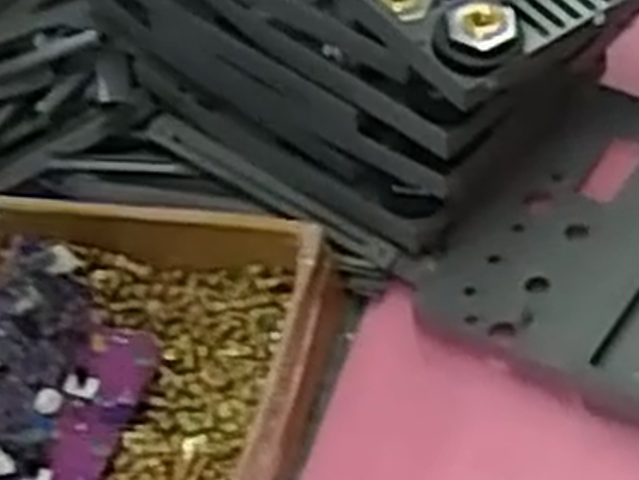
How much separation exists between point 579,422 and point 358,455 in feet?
0.314

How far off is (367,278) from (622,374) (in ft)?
0.423

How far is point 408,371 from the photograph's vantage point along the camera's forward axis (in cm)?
61.0

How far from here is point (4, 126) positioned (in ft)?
2.373

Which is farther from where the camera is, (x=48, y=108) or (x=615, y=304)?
(x=48, y=108)

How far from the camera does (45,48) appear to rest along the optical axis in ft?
2.424

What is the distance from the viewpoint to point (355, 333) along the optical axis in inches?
24.81

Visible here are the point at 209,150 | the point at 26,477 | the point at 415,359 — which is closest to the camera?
the point at 26,477

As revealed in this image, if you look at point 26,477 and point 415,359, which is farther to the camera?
point 415,359

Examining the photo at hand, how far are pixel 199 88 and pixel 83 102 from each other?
6.7 cm

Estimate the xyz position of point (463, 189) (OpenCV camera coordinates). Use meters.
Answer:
(0.066, -0.023, 0.633)

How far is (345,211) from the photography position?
0.634 m

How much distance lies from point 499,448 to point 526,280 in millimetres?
78

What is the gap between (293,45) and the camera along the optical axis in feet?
2.005

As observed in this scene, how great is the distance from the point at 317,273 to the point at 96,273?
0.400 feet

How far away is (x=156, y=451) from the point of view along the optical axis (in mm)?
580

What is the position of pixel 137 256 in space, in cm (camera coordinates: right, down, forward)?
(-8.6, 0.8, 65.9)

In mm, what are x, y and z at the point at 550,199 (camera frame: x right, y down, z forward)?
(106, -18, 631)

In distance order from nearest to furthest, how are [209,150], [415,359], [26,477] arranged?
[26,477] < [415,359] < [209,150]

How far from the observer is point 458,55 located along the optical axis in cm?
56.0

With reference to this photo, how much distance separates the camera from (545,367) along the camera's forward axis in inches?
22.77

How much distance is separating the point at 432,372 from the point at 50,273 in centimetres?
17.2
